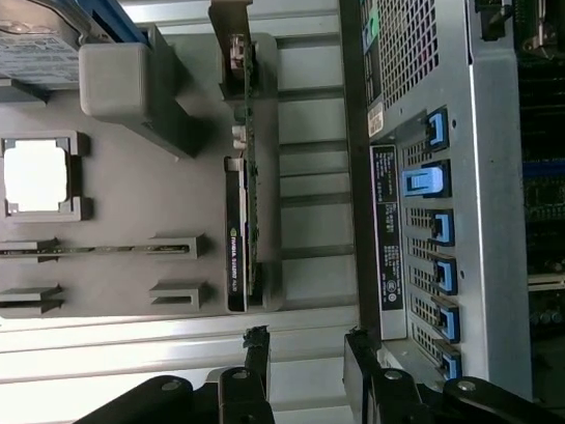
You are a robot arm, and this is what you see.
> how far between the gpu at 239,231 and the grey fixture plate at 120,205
12.2cm
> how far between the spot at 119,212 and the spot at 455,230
24.1cm
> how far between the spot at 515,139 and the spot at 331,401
24.9cm
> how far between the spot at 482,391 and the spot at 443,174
9.5cm
